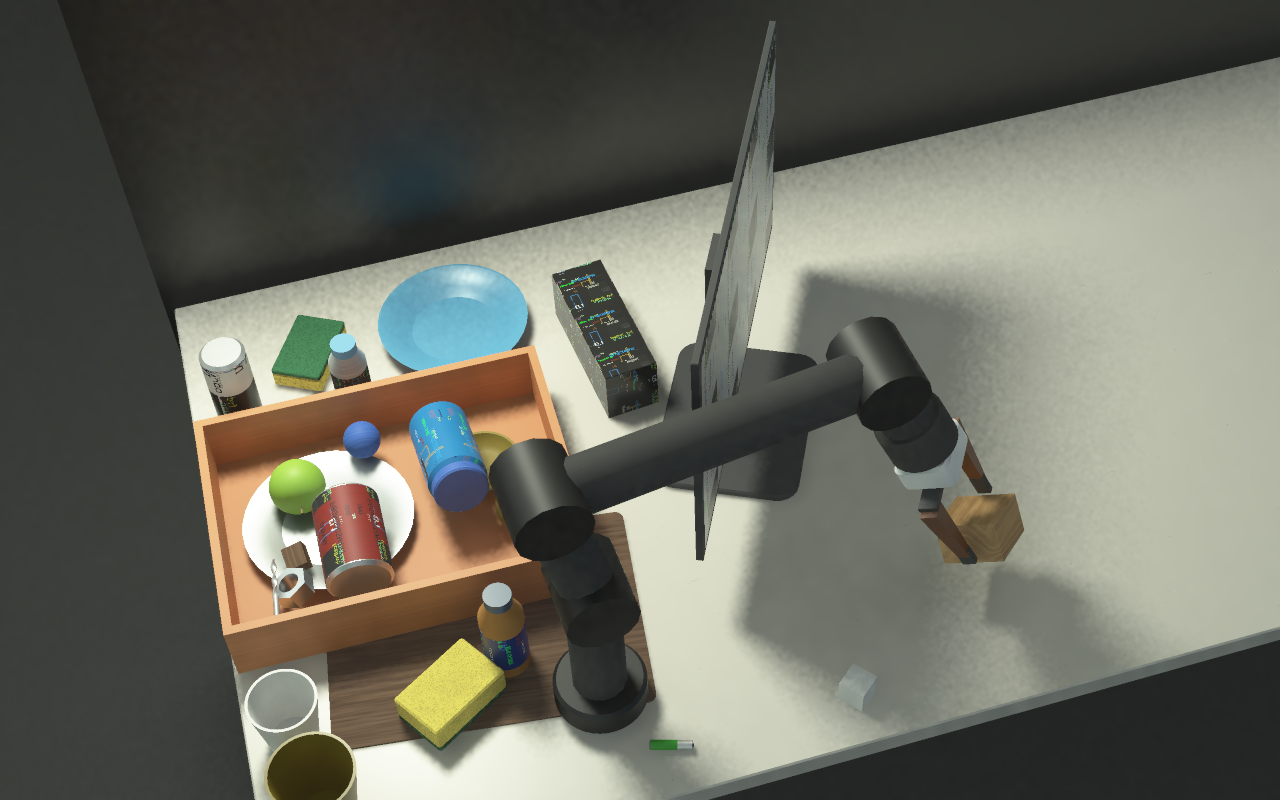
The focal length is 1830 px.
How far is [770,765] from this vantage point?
1860 mm

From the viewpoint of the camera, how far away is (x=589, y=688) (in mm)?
1857

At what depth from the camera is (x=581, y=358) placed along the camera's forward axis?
2.207m

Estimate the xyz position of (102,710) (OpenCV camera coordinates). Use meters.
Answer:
(-0.838, 0.484, 2.848)

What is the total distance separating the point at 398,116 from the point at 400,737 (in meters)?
0.746

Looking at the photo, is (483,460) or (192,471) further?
(192,471)

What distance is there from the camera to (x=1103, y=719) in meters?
2.768

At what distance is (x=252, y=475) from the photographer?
212.2 centimetres

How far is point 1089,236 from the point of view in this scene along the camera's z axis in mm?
2326

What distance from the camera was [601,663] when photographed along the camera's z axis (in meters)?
1.820

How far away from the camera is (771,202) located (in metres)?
2.201

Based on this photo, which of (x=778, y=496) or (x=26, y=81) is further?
(x=26, y=81)

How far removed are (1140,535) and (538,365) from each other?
70.5 centimetres

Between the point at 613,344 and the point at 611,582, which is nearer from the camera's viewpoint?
the point at 611,582

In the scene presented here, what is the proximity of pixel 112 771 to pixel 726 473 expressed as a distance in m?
1.231

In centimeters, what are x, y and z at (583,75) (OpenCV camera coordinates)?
(-6.8, -39.3, 221.2)

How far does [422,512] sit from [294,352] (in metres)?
0.288
